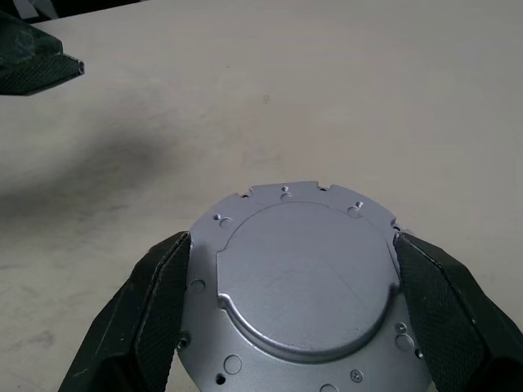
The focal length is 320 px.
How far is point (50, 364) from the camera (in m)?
0.127
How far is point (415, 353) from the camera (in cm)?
8.3
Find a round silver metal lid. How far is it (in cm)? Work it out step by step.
Pixel: (297, 306)
Endpoints: (188, 287), (398, 287)
Size in the image = 398 - 188 = 210 px
Physical size ≈ 6.2 cm
Distance from the camera = focal length · physical size / size in the image = 320 · 6.2 / 210 = 9.4 cm
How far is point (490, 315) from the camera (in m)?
0.065
